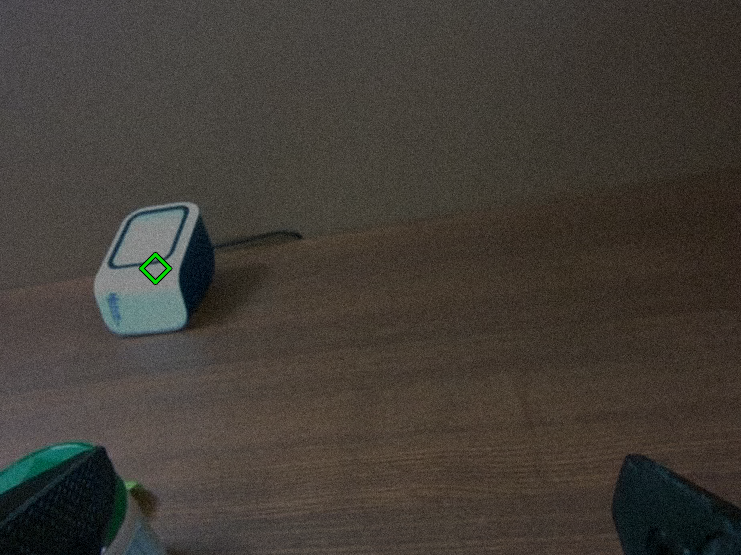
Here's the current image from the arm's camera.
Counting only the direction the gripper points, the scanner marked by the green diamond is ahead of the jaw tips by 37 centimetres.
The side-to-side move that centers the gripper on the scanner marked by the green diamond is 20 centimetres to the left.
